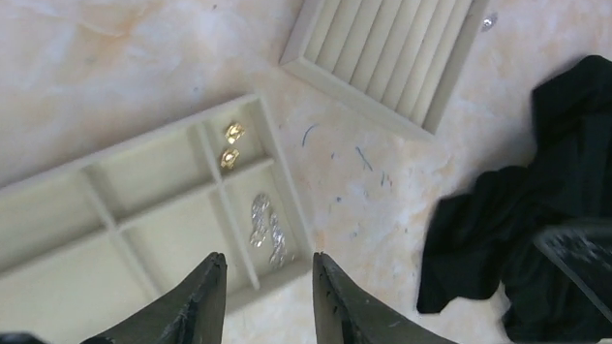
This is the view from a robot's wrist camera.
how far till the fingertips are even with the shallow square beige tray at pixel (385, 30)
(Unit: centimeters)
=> 21.9 cm
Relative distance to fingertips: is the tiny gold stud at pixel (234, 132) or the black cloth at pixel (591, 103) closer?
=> The tiny gold stud
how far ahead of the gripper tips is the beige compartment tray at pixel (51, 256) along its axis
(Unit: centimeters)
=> 6.3 cm
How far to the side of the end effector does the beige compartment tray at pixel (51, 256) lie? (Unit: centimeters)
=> Left by 13.4 cm
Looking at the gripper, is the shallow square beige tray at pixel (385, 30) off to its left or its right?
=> Right
